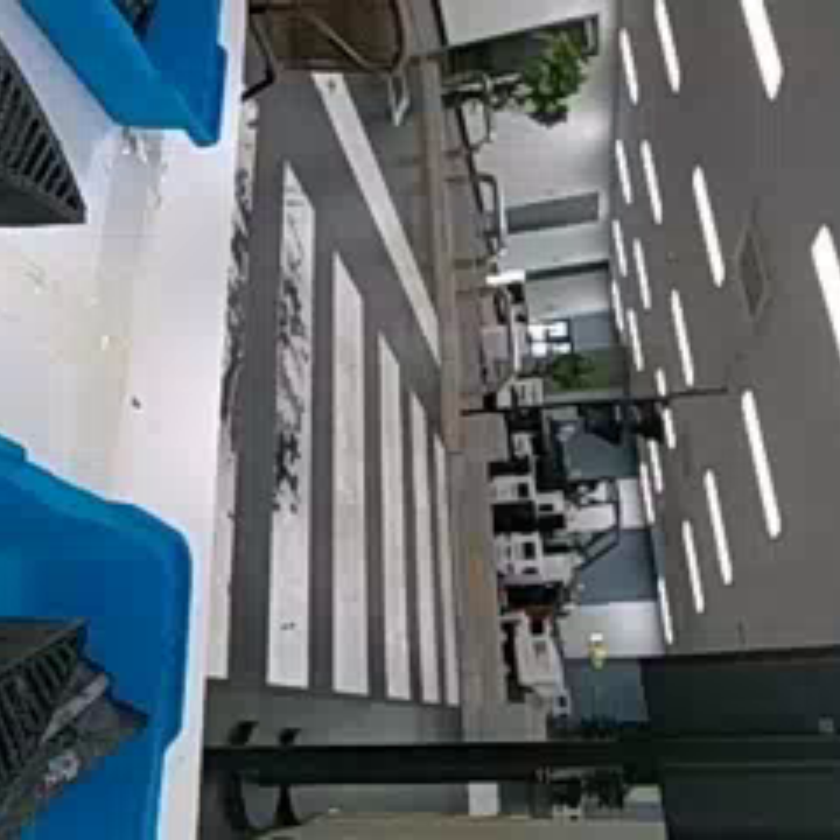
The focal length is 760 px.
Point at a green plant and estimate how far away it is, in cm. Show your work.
Pixel: (551, 78)
Edges: (525, 67), (575, 92)
Span in the image = sqrt((575 - 525)^2 + (92 - 67)^2) = 56 px
Physical span ≈ 54.9 cm
Depth = focal length * physical span / span in the image = 760 * 54.9 / 56 = 745.1 cm
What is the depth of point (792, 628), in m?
5.862
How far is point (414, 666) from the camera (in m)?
4.827
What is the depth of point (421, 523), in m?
5.527
